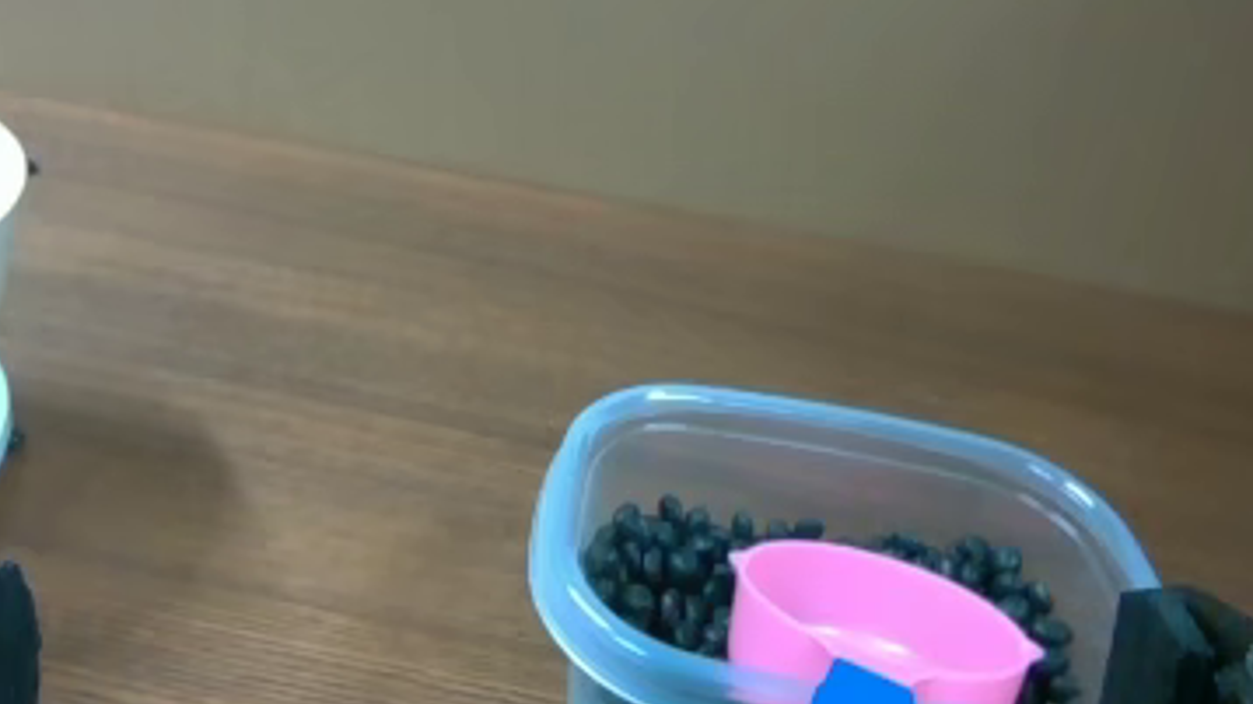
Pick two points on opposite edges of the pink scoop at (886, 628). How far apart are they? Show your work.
Actual size ≈ 7.2 cm
Edges: (736, 589), (1027, 666)
Apparent size = √((1027 - 736)² + (666 - 589)²) = 301 px
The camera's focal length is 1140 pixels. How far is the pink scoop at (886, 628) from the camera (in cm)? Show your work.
Depth = focal length × actual size / apparent size = 1140 × 7.2 / 301 = 27.3 cm
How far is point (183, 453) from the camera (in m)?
0.390
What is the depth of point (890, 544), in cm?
33.9
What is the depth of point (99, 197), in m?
0.545
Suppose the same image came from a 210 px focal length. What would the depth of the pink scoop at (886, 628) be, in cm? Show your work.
Depth = focal length × actual size / apparent size = 210 × 7.2 / 301 = 5.0 cm
